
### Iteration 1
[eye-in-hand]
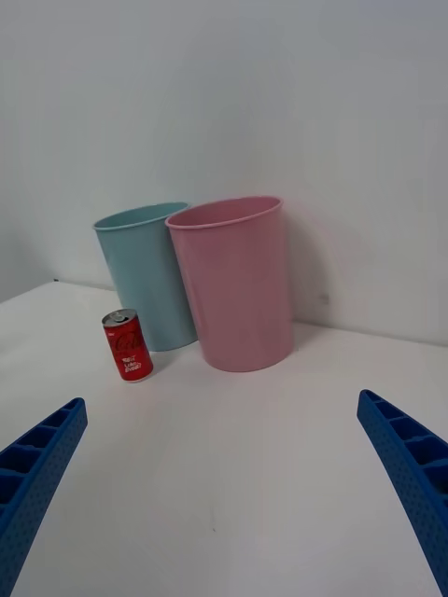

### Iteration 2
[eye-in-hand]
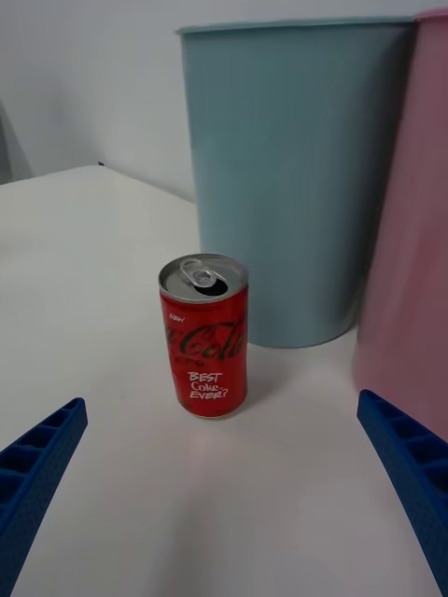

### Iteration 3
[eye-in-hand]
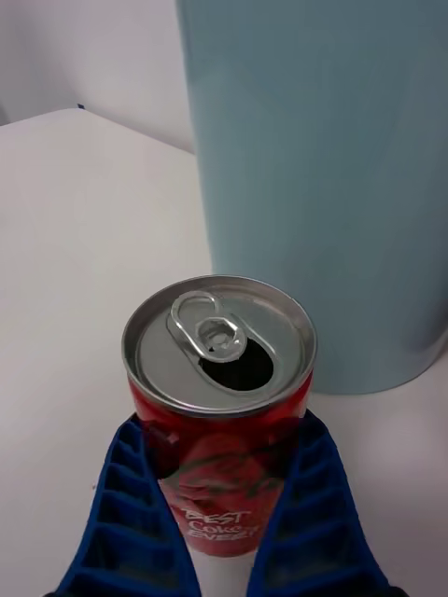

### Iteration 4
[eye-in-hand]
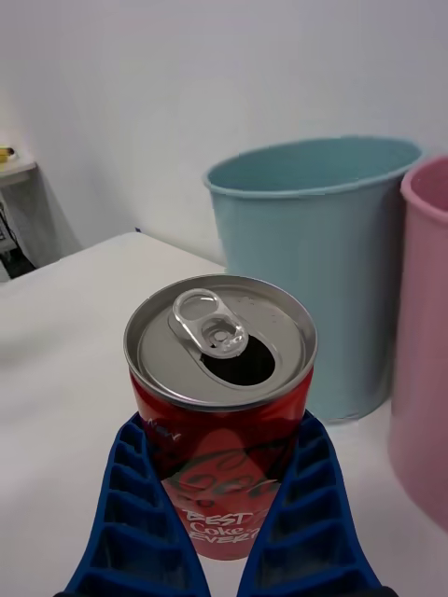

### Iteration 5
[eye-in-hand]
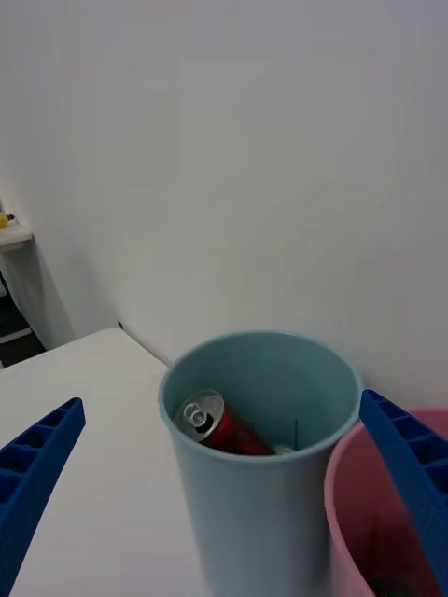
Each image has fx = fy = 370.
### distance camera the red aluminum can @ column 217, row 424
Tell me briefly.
It's about 31.1 cm away.

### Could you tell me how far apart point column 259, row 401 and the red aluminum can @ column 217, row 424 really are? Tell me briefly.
10.6 cm or so.

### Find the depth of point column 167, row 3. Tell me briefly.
40.6 cm from the camera.

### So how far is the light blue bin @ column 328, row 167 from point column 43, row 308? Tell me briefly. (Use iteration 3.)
approx 22.9 cm

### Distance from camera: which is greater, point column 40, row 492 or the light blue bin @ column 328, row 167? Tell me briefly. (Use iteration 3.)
Point column 40, row 492.

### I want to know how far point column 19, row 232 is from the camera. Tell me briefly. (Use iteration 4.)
About 265.9 cm from the camera.

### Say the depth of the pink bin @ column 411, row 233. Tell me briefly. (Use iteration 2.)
It's roughly 18.2 cm from the lens.

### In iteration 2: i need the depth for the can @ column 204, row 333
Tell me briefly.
I'd estimate 20.6 cm.

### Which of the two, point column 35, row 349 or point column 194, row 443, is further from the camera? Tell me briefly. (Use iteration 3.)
I'd go with point column 35, row 349.

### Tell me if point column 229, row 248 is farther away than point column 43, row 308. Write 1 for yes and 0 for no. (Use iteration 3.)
0

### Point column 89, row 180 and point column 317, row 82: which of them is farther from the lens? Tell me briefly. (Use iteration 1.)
Point column 89, row 180 is further.

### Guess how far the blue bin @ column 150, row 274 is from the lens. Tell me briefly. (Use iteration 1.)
Roughly 57.1 cm.

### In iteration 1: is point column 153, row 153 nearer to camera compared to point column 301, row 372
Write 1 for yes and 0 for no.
0

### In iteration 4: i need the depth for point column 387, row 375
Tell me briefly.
Somewhere near 33.6 cm.

